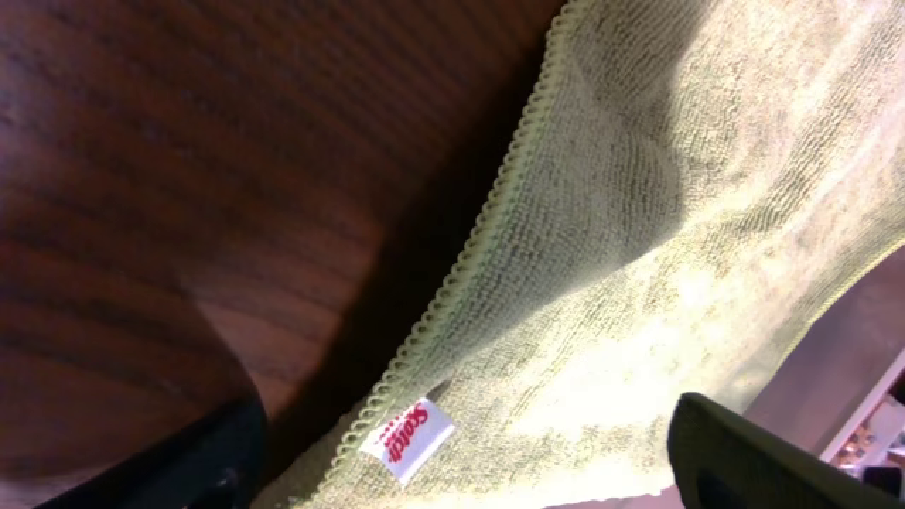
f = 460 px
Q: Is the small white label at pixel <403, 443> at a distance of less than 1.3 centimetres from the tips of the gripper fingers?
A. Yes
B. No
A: B
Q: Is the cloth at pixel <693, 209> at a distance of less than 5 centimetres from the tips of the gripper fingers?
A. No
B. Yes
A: A
